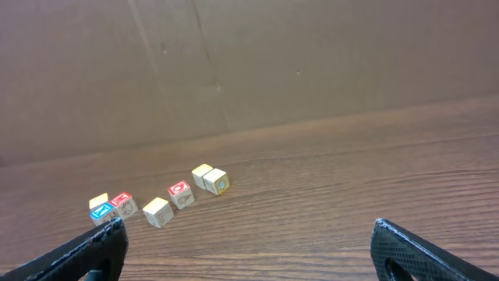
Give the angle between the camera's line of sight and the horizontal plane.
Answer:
26 degrees.
